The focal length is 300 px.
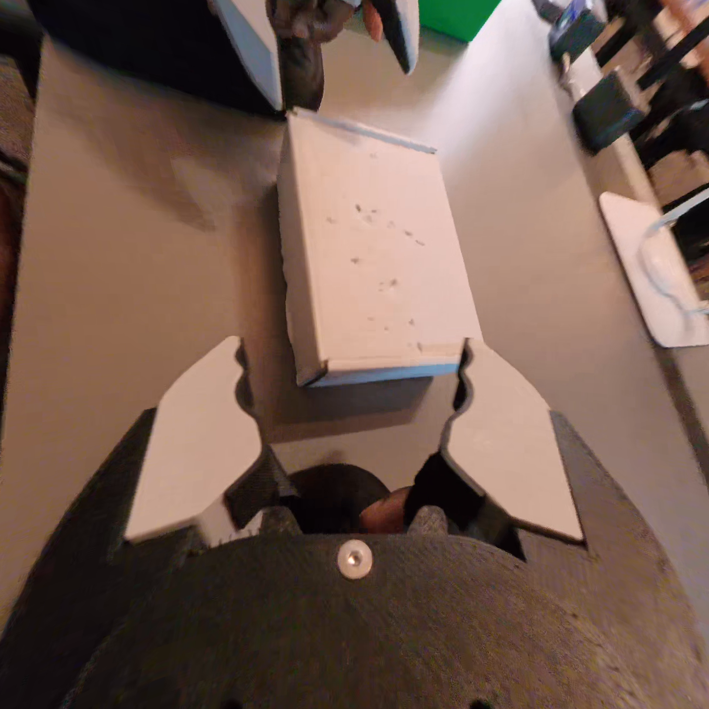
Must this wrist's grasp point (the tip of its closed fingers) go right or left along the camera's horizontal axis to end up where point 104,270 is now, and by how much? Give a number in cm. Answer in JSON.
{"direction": "left", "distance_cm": 13.4}

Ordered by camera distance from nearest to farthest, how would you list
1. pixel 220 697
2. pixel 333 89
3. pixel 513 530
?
pixel 220 697
pixel 513 530
pixel 333 89

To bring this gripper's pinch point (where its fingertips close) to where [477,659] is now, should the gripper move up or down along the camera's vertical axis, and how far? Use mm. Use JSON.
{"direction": "down", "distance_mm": 49}

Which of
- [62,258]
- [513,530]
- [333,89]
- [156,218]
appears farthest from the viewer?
[333,89]

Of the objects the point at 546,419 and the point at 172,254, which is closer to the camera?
the point at 546,419

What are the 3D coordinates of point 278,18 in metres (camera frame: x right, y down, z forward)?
(-0.050, -0.223, 0.198)

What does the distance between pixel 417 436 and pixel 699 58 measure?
1.969m

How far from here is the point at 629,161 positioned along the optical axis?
1.618 feet

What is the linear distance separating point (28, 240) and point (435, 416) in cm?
25.5

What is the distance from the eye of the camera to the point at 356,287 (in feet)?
0.513

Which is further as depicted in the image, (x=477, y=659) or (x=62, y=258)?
(x=62, y=258)

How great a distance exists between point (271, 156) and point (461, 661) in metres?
0.273

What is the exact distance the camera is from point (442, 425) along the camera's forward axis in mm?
217

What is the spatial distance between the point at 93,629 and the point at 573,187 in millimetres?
545

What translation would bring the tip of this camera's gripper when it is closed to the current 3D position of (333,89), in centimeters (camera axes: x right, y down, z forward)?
(-1.8, -22.9, 12.2)

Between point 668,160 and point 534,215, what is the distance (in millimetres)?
4004

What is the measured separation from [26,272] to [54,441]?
85 mm

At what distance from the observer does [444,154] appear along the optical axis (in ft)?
1.000

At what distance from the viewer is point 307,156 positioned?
6.54 inches

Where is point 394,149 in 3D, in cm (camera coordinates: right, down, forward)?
(2.6, -13.5, 19.6)

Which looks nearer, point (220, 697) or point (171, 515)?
point (220, 697)

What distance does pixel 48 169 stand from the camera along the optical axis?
0.162m

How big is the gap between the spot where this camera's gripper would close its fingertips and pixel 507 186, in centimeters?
31.4

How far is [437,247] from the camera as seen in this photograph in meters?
0.187

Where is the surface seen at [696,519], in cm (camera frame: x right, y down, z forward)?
(34.8, 16.8, 30.2)

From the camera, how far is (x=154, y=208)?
0.178 m

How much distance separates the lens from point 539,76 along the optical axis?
1.465 ft
